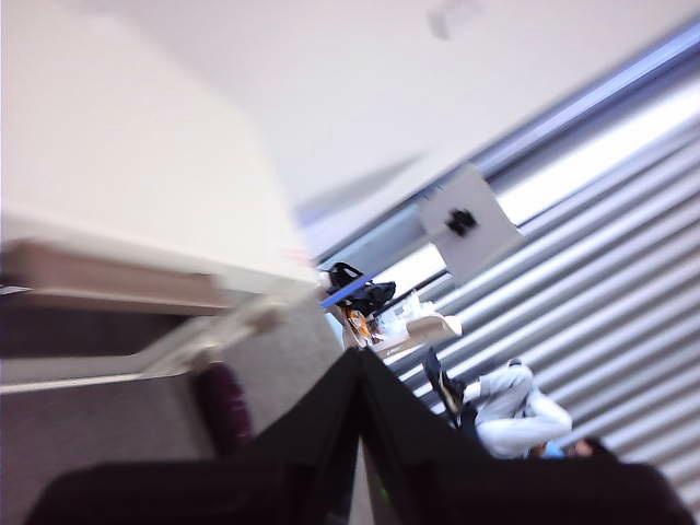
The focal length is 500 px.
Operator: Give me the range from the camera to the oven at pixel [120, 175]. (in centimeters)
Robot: around 29.4 centimetres
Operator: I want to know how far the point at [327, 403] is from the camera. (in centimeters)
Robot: around 9.8 centimetres
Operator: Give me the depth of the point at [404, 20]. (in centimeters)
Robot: around 79.1 centimetres
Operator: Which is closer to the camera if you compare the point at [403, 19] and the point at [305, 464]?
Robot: the point at [305, 464]
